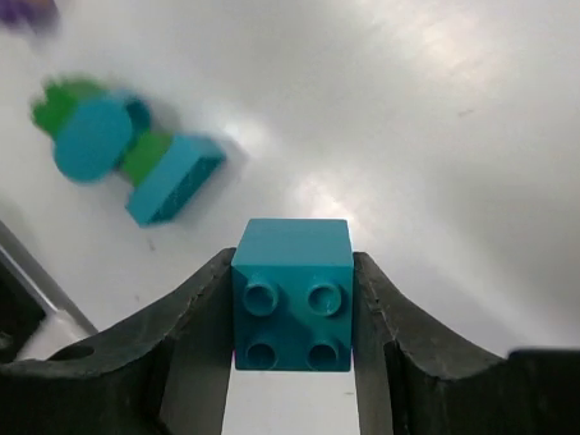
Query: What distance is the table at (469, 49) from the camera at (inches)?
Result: Approximately 10.2 in
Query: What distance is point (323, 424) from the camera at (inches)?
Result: Approximately 12.5 in
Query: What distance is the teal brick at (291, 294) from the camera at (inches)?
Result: Approximately 5.2 in
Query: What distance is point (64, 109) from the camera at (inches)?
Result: Approximately 12.3 in
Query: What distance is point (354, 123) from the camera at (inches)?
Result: Approximately 11.3 in
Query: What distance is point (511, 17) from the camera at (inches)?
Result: Approximately 9.8 in
